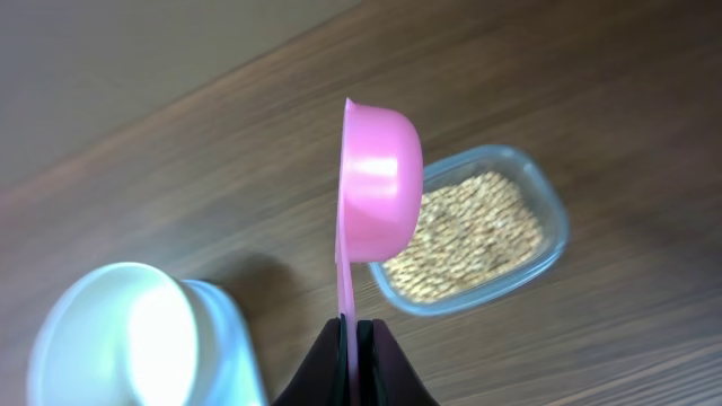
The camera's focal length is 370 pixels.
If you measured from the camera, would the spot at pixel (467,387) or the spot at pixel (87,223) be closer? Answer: the spot at pixel (467,387)
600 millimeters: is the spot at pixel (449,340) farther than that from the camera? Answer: no
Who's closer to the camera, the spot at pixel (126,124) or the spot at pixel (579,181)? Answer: the spot at pixel (579,181)
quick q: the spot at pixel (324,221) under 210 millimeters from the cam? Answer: no
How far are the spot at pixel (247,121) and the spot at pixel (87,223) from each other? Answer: 265 millimeters
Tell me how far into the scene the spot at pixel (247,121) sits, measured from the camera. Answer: 483 millimeters
